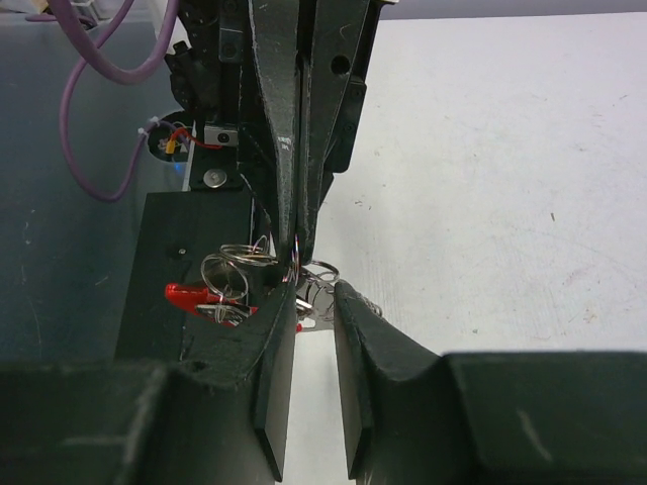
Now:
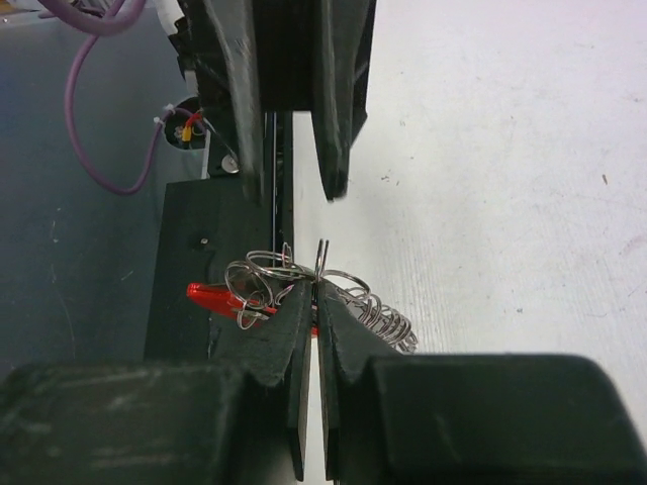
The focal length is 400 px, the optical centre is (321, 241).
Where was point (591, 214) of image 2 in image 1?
[540, 247]
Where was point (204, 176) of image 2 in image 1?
[185, 188]
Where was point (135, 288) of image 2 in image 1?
[109, 294]
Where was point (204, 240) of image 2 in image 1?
[182, 251]
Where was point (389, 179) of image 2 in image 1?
[362, 204]
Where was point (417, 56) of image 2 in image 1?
[392, 92]
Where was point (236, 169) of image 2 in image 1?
[217, 184]
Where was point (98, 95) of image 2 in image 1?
[82, 102]
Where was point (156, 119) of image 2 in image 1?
[140, 130]
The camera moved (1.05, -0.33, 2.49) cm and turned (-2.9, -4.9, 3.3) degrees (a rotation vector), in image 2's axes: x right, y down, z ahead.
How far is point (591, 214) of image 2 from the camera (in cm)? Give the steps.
Match in image 1: (540, 247)
Lens distortion: small
With the camera's turn undone = (540, 247) rotated by (2.9, 4.9, -3.3) degrees = (586, 212)
Shift in x = 586 - 591 = -5 px, too small to triangulate
Estimated depth ≈ 41.6 cm
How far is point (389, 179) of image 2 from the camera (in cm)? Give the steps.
Match in image 1: (362, 204)
Lens distortion: small
With the camera's turn undone = (362, 204) rotated by (2.9, 4.9, -3.3) degrees = (394, 180)
Shift in x = 394 - 389 = 5 px, too small to triangulate
Estimated depth ≈ 46.4 cm
